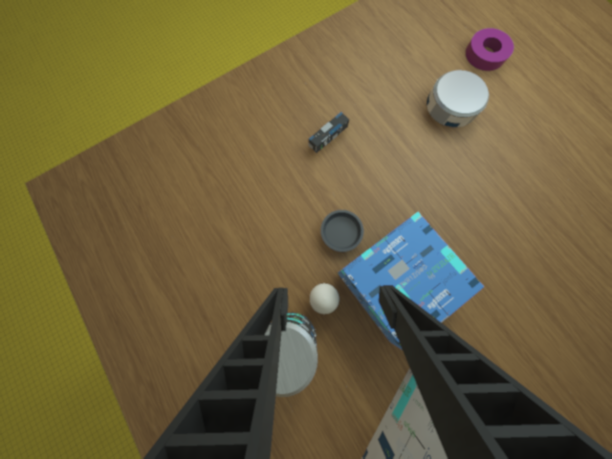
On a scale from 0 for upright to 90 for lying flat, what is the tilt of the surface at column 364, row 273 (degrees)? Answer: 90
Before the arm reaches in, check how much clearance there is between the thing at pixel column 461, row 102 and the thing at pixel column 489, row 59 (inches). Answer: 1.9
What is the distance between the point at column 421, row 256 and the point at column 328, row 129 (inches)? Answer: 9.3
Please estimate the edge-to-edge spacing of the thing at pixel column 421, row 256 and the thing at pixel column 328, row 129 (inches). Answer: 6.8
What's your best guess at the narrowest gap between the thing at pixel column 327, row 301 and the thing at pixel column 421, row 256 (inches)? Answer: 0.7
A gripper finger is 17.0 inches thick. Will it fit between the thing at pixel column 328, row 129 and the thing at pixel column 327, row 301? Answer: no
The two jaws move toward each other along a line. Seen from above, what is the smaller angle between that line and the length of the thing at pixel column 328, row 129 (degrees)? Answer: 41
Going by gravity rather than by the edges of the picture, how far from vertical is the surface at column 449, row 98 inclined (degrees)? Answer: 90
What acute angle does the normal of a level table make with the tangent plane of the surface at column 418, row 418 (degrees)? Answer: 0
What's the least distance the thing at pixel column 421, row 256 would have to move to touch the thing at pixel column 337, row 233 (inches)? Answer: 0.5
